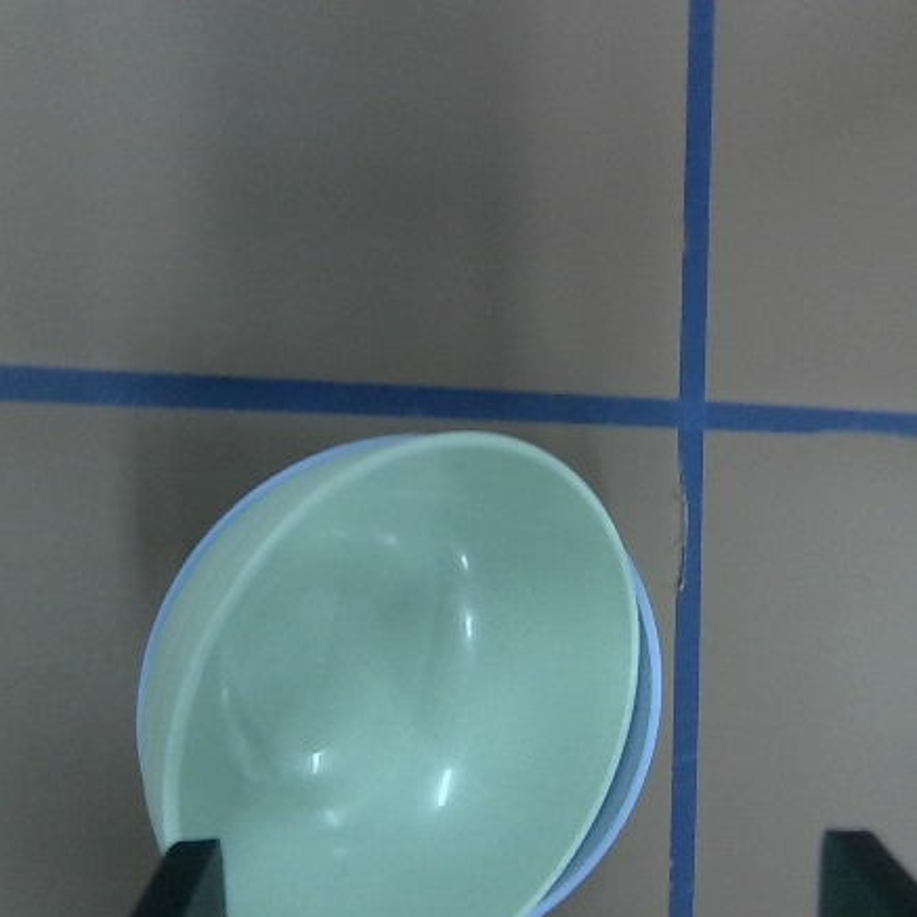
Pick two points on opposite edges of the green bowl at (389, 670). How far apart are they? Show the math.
Real span ~ 13.4 cm
Edges: (161, 844), (630, 578)
Apparent span = sqrt((630 - 161)**2 + (844 - 578)**2) = 539 px
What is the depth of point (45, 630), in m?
0.266
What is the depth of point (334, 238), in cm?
28.7
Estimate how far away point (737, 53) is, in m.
0.328
